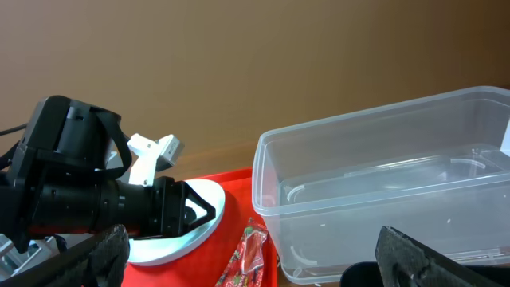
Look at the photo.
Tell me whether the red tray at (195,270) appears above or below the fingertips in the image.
below
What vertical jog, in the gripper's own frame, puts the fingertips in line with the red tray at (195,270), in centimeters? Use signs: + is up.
-20.9
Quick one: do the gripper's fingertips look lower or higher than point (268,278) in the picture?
higher
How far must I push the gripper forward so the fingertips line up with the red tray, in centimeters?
15.5
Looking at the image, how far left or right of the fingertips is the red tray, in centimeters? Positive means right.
-7.3
